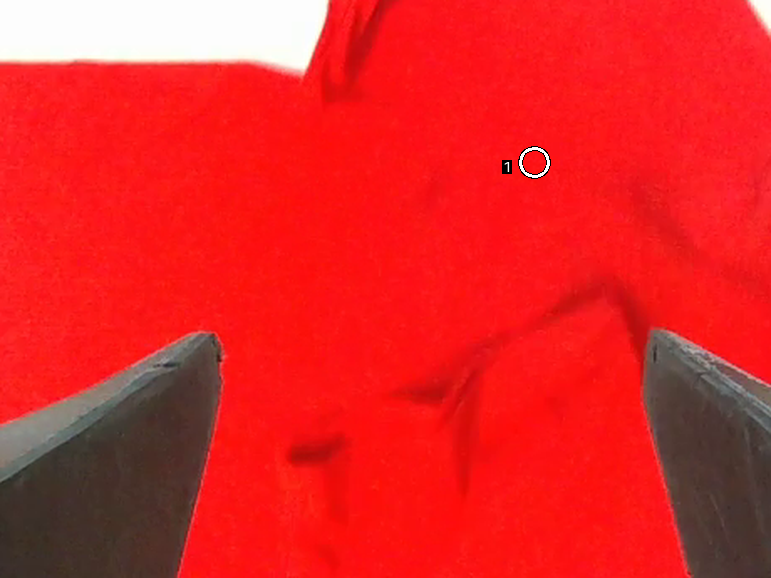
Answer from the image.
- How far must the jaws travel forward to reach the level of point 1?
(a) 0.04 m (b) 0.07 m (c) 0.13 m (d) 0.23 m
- c
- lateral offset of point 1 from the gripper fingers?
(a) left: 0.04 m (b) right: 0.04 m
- b
